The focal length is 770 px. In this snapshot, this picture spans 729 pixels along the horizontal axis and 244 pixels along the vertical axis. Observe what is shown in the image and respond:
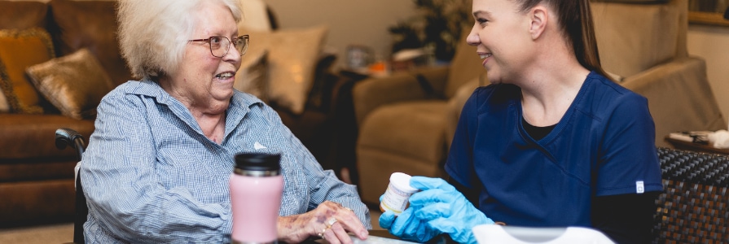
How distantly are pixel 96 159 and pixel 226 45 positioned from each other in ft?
1.20

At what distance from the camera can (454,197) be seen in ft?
4.42

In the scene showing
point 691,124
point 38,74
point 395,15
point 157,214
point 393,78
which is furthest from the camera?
point 395,15

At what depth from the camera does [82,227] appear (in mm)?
1606

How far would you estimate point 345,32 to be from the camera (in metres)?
5.16

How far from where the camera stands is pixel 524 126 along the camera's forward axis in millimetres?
1519

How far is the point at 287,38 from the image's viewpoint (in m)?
3.94

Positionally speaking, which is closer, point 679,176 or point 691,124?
point 679,176

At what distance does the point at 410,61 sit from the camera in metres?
4.71

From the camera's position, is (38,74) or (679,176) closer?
(679,176)

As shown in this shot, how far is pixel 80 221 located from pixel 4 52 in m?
2.09

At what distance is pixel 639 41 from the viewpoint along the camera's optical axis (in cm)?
269

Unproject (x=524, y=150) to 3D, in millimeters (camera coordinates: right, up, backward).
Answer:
(312, -56, -1500)

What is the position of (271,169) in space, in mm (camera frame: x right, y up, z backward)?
(-119, -61, -986)

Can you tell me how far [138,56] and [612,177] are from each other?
100cm

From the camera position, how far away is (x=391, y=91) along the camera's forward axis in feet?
13.4

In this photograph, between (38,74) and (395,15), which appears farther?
(395,15)

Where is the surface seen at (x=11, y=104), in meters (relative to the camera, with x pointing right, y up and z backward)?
(-1.54, 0.08, -3.35)

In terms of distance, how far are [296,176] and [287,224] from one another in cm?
29

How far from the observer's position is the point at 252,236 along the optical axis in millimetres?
1011

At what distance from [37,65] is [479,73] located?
2.11 metres

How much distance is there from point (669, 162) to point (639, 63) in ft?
4.38

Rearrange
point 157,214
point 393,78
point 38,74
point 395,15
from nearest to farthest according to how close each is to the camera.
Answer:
1. point 157,214
2. point 38,74
3. point 393,78
4. point 395,15
